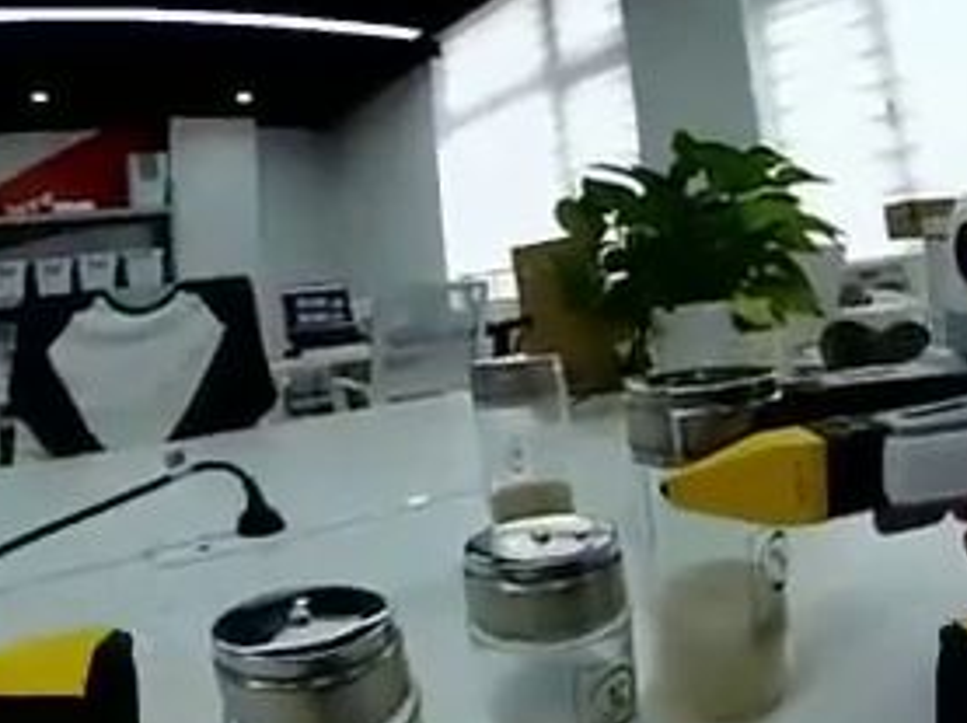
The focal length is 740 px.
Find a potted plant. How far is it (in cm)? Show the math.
Location: (685, 260)
Edges: (571, 293), (810, 214)
Apparent size = sqrt((810 - 571)^2 + (293 - 214)^2) = 252 px
Actual size: about 35.8 cm
Depth = focal length * actual size / apparent size = 740 * 35.8 / 252 = 105.1 cm
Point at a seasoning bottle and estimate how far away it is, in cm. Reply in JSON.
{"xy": [315, 679], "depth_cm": 13.0}
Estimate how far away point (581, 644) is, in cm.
17.9
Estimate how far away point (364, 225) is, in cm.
529.6
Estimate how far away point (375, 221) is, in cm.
518.6
